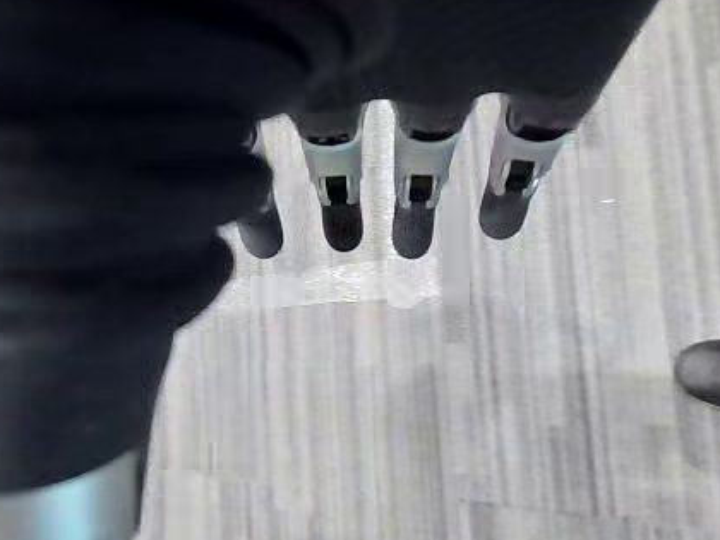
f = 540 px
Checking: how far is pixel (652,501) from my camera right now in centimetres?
55.4

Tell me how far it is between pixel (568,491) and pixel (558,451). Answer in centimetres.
4.2

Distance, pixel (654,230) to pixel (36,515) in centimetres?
62.0

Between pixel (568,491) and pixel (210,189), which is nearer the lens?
pixel (210,189)

